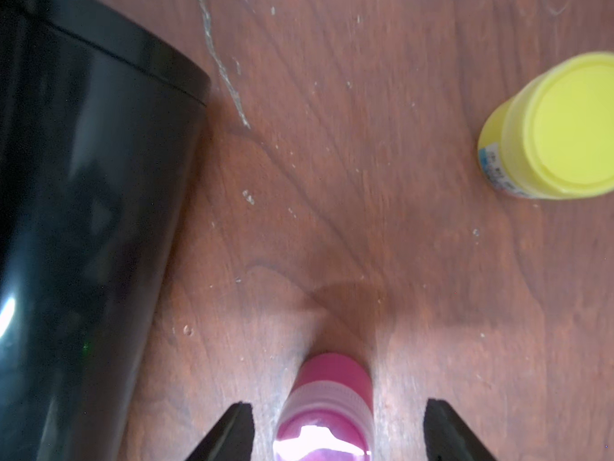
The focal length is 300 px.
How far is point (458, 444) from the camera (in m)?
0.08
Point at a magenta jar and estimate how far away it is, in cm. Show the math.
Pixel: (324, 438)
Endpoints: (278, 423), (373, 430)
Span in pixels = sqrt((373 - 278)**2 + (430 - 423)**2) = 95 px
Actual span ~ 3.0 cm
Distance from the camera = focal length * actual span / span in pixels = 300 * 3.0 / 95 = 9.5 cm
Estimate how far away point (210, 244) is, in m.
0.12
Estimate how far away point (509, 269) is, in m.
0.12
